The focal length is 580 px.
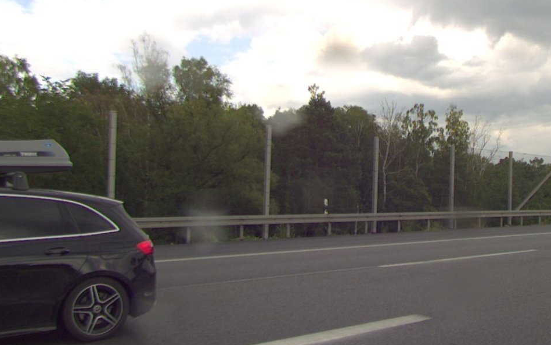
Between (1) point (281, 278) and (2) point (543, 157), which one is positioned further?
(2) point (543, 157)

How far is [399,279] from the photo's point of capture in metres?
9.60

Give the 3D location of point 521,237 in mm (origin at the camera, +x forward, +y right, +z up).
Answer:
(18675, 8332, -2110)

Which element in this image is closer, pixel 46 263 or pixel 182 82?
pixel 46 263

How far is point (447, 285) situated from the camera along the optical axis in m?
8.96

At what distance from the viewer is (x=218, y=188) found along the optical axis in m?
45.2

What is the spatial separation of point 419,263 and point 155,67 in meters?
36.7

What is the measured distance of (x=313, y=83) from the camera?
215 feet

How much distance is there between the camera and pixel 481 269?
10.7m

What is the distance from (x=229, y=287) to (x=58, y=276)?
12.0 ft

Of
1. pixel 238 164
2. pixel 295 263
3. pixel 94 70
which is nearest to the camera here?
pixel 295 263

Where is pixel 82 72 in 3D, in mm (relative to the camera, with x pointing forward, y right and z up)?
(76914, -24105, 12120)

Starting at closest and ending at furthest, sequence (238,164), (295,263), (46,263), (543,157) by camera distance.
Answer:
(46,263)
(295,263)
(543,157)
(238,164)

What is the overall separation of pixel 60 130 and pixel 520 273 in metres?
41.6

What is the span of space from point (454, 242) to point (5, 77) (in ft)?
183

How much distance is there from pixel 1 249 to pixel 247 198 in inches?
1536

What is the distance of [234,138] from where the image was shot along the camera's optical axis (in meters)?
43.0

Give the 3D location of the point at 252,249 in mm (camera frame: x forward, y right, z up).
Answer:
(15383, -566, -1967)

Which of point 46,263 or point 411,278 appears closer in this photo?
point 46,263

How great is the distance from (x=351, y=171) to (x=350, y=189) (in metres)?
7.29

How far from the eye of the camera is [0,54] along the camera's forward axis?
201 feet

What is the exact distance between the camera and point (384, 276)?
993cm

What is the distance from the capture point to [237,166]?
43.6m
